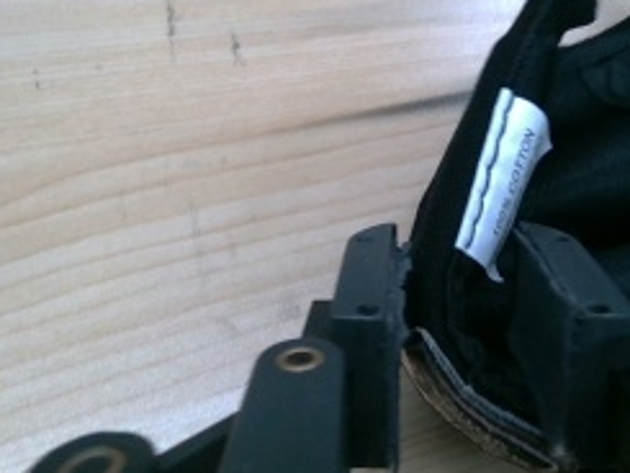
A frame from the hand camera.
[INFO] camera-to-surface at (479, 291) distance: 9.5cm
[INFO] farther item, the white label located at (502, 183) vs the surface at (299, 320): The surface at (299, 320)
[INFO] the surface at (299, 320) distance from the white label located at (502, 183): 7.1cm
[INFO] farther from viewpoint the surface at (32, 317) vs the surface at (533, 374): The surface at (32, 317)
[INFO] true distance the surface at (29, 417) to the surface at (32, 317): 2.5cm
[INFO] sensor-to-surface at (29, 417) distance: 13.5cm
